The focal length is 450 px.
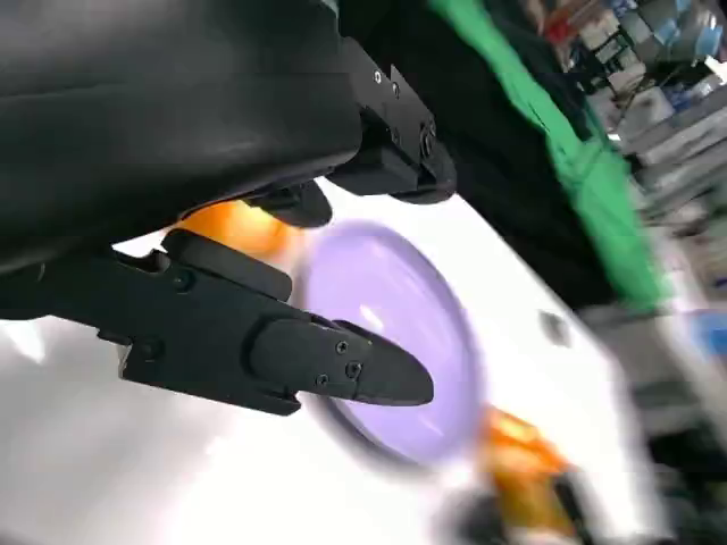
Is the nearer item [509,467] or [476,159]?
[509,467]

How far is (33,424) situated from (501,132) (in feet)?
2.365

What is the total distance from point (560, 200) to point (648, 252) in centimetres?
28.9

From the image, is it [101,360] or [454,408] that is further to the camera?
[454,408]

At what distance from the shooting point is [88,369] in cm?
20.1

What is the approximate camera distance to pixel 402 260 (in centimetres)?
41.1

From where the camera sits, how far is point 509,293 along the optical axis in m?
0.604

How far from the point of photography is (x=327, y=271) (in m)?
0.342

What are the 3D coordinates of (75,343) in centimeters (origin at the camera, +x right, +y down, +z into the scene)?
(-13.4, 3.2, 20.2)

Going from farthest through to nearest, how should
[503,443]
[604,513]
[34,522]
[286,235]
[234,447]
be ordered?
1. [604,513]
2. [503,443]
3. [286,235]
4. [234,447]
5. [34,522]

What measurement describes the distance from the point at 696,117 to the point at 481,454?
5.263 metres

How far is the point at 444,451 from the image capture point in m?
0.335

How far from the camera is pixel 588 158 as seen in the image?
3.081 ft

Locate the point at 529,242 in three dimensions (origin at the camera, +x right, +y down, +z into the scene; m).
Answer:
(0.314, -0.063, 0.876)

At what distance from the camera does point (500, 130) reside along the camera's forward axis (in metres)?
0.732

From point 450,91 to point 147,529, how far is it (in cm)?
67.2

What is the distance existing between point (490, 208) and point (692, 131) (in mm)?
4696

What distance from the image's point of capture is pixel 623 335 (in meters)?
1.003

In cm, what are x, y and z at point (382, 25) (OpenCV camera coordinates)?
(1.8, -36.0, 64.0)

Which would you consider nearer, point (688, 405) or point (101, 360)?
point (101, 360)

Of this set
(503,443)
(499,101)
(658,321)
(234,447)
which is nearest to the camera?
(234,447)

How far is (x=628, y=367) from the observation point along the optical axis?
1097 millimetres

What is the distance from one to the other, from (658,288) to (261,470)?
90.8cm
